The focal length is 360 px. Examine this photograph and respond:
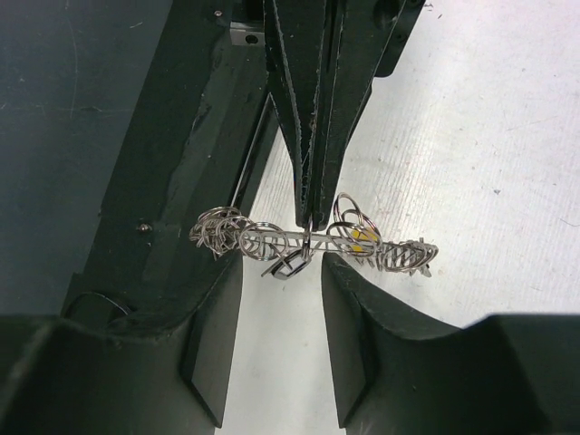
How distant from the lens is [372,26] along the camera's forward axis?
0.112m

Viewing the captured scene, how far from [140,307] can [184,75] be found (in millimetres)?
250

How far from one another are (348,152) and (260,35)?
207mm

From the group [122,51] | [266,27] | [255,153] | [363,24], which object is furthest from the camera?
[122,51]

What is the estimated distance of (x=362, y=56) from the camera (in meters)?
0.116

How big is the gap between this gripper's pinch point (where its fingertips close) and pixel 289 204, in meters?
0.211

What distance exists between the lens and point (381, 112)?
35.6cm

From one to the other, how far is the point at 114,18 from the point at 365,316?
0.459 meters

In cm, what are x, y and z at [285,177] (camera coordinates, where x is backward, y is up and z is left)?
(-36.2, 4.0, 0.2)

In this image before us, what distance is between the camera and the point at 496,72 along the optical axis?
347 millimetres

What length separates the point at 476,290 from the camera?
0.331 meters

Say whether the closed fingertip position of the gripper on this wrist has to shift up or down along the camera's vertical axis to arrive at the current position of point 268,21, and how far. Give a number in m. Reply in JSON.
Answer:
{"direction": "up", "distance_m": 0.095}

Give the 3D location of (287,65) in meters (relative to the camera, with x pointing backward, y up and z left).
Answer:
(-0.117, 0.050, 0.000)

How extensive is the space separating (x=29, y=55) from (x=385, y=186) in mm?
430

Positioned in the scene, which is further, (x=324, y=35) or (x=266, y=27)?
(x=266, y=27)

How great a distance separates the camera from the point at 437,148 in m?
0.347

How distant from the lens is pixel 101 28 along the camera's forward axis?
15.84 inches

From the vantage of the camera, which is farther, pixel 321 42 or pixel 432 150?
pixel 432 150

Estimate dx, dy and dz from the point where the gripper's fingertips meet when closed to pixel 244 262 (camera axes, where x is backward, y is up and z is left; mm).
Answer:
(-212, -28, 41)

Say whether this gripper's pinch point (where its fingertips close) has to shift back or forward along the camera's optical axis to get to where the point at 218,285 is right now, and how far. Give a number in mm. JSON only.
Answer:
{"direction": "back", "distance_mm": 47}

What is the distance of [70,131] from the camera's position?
0.395 m

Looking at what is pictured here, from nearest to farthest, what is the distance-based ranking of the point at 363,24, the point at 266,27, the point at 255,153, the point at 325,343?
the point at 363,24 → the point at 266,27 → the point at 325,343 → the point at 255,153

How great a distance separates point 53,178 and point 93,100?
0.098 metres

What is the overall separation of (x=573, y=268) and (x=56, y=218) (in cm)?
52.1

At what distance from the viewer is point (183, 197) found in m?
0.373

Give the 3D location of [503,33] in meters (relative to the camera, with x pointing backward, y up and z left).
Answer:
(-0.349, 0.181, -0.213)

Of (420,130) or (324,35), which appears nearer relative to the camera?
(324,35)
